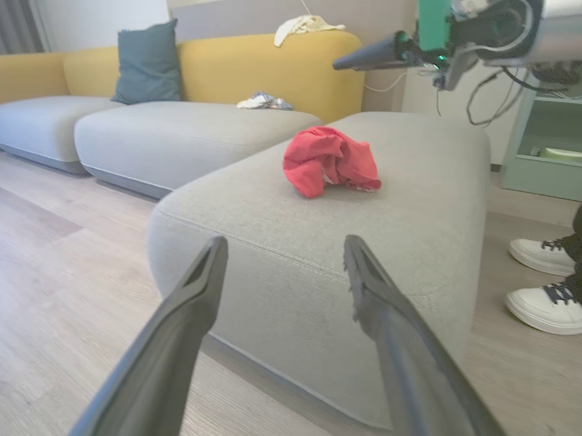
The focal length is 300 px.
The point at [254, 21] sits 61.7 in from the camera.
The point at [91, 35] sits 91.6 in from the camera.
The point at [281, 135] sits 40.5 in from the camera.
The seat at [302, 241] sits 16.2 in from the camera.
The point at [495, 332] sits 27.7 in from the camera.
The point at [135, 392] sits 2.4 in from the camera.
